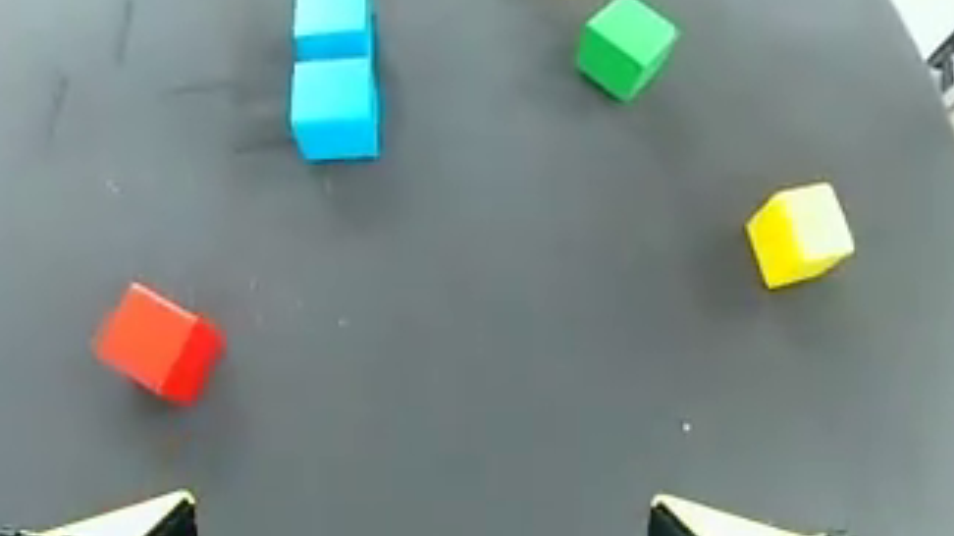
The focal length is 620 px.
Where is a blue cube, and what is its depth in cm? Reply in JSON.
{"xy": [337, 89], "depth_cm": 22.7}
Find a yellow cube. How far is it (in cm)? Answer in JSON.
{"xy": [799, 234], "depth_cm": 20.4}
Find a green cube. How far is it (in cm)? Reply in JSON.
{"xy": [631, 36], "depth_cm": 23.5}
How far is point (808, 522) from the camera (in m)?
0.198
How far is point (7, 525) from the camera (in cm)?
20.2
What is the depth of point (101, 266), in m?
0.239
